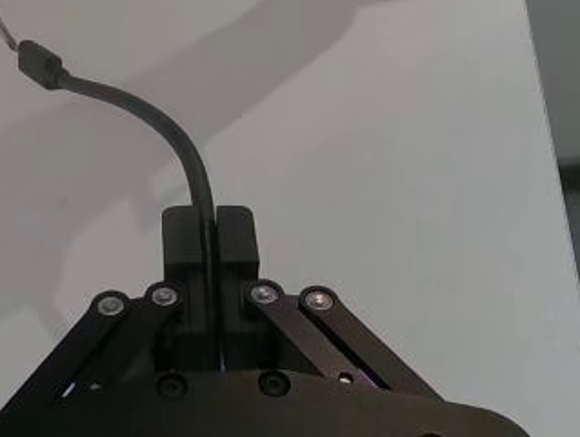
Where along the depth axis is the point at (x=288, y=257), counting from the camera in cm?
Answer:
33.7 cm
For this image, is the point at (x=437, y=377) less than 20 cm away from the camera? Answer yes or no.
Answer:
no
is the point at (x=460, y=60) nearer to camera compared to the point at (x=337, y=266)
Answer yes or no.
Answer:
no
